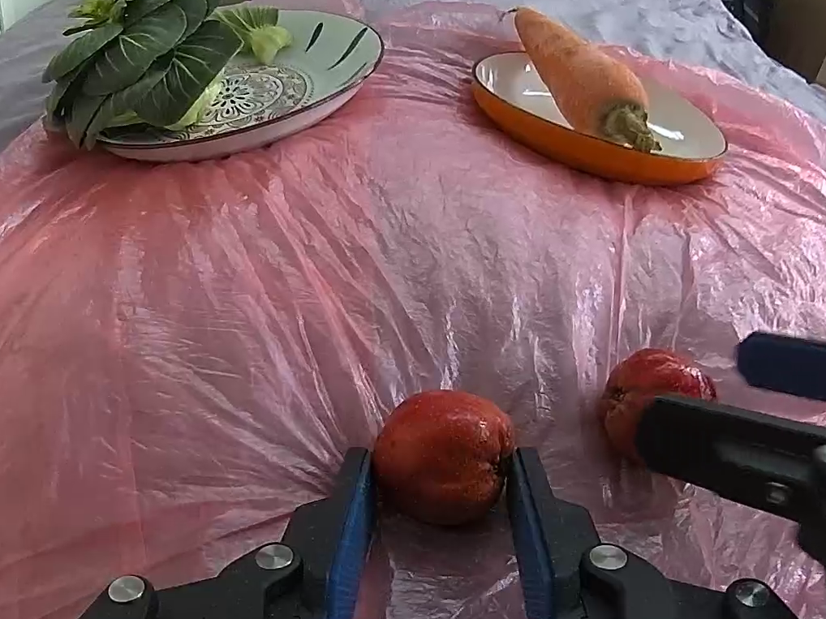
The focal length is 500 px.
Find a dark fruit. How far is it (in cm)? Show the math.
Location: (440, 454)
Opposite edges: (422, 520), (460, 392)
Size in the image = sqrt((460 - 422)**2 + (520 - 392)**2) = 134 px
True size ~ 3.1 cm
Depth = focal length * true size / size in the image = 500 * 3.1 / 134 = 11.6 cm
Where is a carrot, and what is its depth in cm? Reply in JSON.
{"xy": [594, 88], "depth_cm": 23.6}
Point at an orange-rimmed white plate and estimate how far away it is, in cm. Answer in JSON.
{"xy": [553, 139], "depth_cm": 23.9}
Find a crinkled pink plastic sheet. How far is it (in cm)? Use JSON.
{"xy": [116, 367], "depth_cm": 11.5}
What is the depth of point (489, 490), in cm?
10.9
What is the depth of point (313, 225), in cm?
16.7
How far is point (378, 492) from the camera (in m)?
0.12
